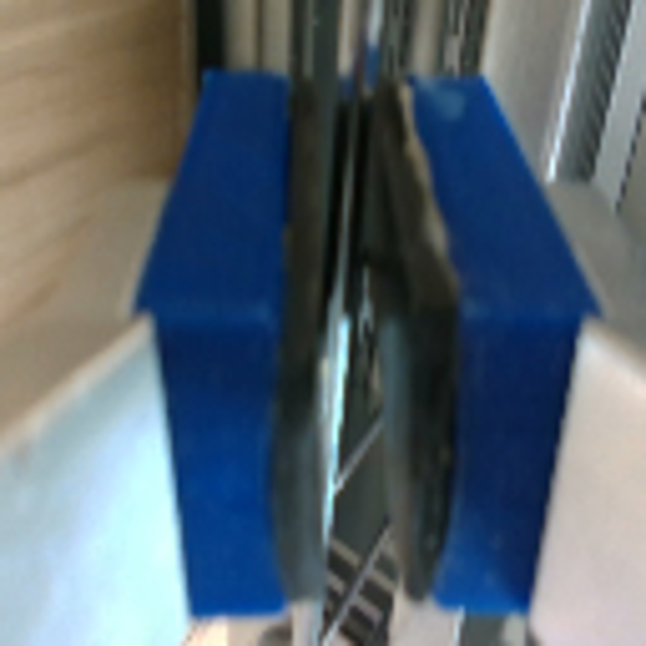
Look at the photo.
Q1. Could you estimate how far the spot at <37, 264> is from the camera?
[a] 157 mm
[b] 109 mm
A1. [a] 157 mm

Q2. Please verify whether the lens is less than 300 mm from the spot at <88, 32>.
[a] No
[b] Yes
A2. [b] Yes

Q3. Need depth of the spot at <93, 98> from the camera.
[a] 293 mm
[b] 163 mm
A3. [b] 163 mm

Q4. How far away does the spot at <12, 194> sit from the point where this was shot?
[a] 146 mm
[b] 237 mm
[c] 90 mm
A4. [a] 146 mm

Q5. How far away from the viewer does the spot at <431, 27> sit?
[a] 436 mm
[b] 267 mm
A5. [b] 267 mm

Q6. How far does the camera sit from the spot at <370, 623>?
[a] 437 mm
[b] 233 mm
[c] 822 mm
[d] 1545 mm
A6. [b] 233 mm

